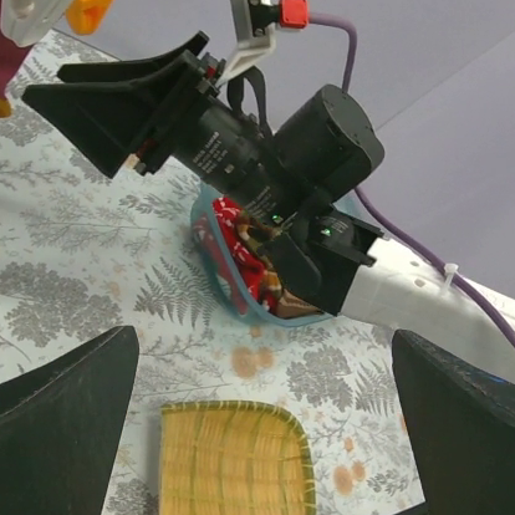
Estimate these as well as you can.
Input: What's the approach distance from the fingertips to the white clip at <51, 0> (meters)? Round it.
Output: Approximately 0.20 m.
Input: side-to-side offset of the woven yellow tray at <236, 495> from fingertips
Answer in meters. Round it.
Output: Just about 0.03 m left.
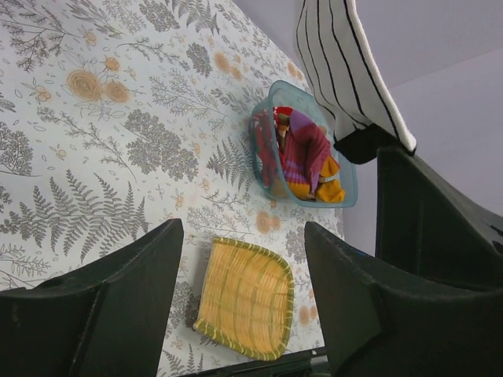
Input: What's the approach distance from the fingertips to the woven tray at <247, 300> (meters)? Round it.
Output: Approximately 0.10 m.
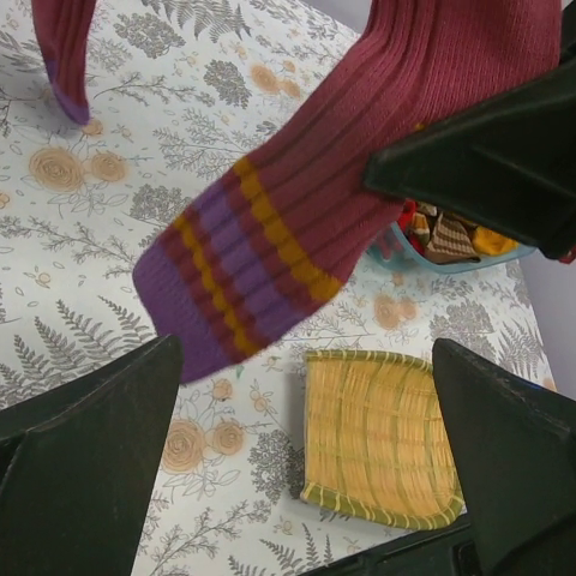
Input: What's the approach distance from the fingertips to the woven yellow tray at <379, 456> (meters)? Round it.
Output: Approximately 0.09 m.
